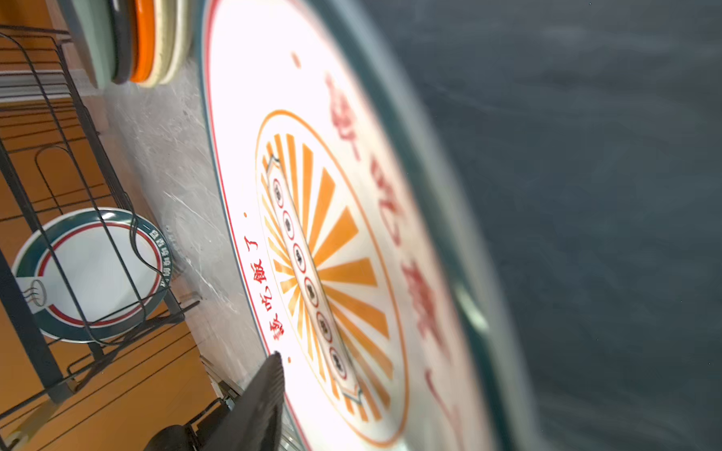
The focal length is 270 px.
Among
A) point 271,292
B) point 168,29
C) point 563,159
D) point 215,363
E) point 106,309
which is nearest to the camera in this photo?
point 563,159

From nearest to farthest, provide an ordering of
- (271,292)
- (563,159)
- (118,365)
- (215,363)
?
(563,159), (271,292), (215,363), (118,365)

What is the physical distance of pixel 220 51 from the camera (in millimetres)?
101

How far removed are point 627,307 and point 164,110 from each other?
277 mm

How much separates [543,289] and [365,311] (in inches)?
2.17

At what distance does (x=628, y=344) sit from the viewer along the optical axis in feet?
0.193

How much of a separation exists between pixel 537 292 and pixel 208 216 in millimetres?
236

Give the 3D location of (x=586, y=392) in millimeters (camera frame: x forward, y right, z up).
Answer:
(68, 53, -37)

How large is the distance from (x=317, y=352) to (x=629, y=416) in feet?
0.362

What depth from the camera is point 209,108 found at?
0.131m

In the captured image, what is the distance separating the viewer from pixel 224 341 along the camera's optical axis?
38.5 cm

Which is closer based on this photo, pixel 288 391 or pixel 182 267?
pixel 288 391

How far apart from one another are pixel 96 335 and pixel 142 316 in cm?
5.5

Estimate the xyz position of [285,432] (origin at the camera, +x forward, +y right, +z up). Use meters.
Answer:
(0.285, -0.078, -0.199)

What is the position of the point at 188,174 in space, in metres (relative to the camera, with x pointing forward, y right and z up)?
(0.223, -0.146, 0.041)

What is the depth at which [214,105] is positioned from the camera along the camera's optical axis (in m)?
0.125

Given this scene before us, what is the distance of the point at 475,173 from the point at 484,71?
0.068ft

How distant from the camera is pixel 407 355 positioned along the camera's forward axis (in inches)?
3.47

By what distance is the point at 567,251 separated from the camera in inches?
2.34

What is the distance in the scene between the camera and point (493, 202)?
0.065 m

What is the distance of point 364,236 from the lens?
87 millimetres

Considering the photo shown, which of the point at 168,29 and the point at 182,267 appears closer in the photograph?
the point at 168,29

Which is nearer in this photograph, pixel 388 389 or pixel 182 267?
pixel 388 389
